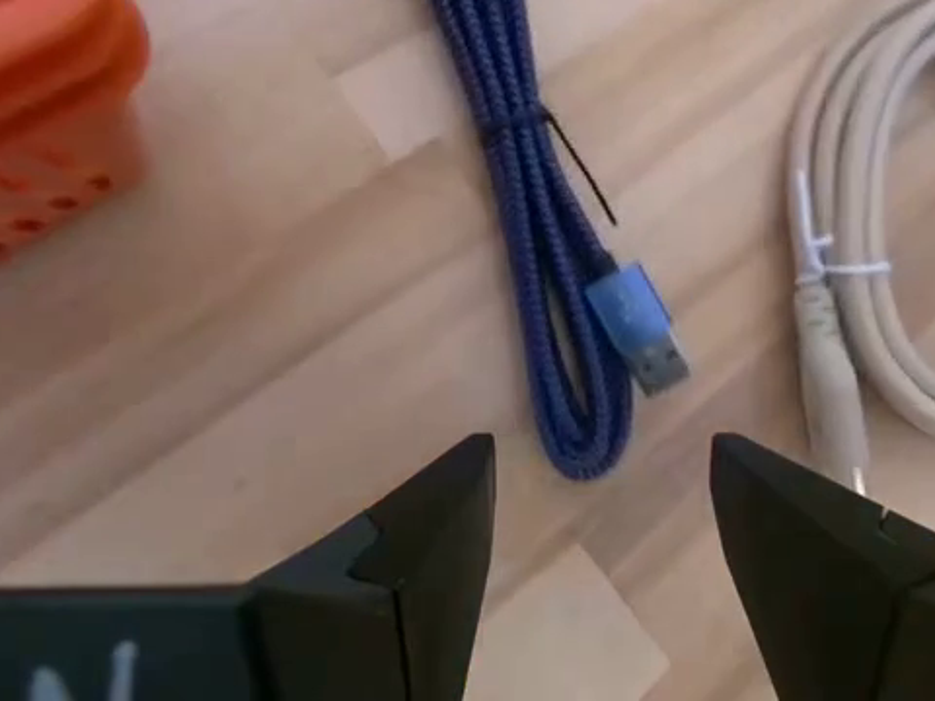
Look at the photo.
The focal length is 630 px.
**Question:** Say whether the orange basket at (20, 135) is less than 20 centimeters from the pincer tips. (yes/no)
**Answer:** yes

